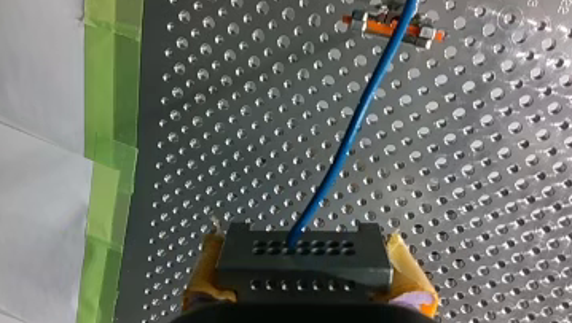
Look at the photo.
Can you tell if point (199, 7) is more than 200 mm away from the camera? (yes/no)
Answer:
yes
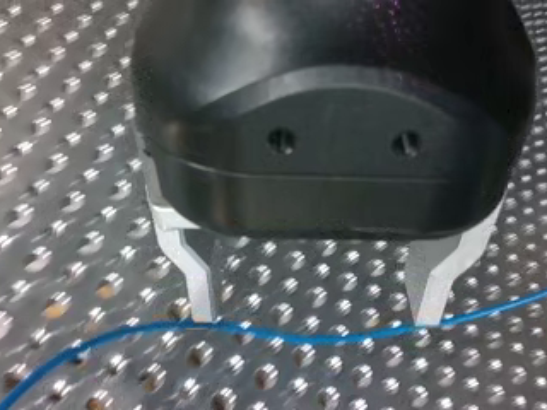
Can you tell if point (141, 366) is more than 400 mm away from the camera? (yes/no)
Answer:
no
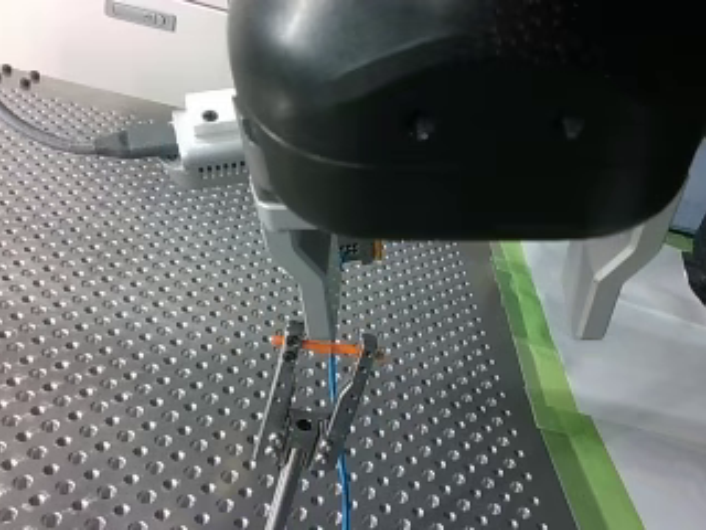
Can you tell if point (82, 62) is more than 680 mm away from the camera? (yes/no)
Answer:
yes
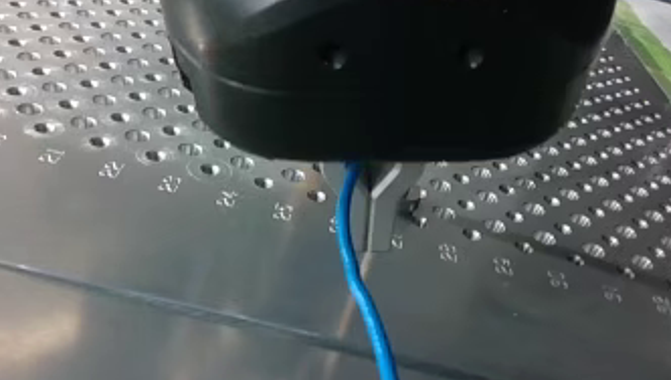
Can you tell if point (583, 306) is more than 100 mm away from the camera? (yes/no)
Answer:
yes
